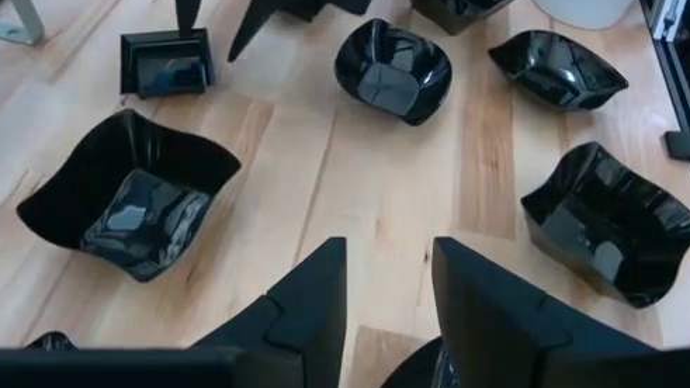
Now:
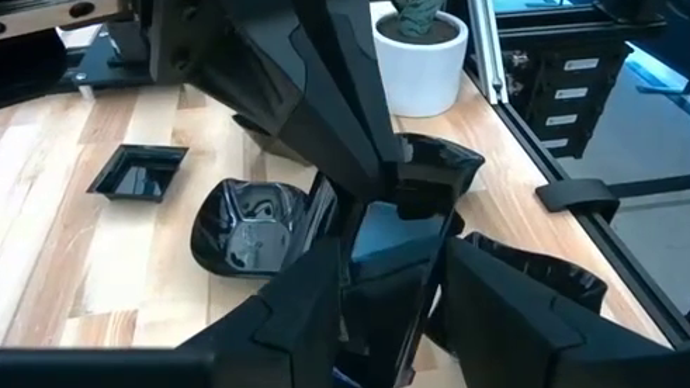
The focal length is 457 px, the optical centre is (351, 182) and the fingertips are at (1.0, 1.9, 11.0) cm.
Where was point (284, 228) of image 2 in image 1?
[413, 79]
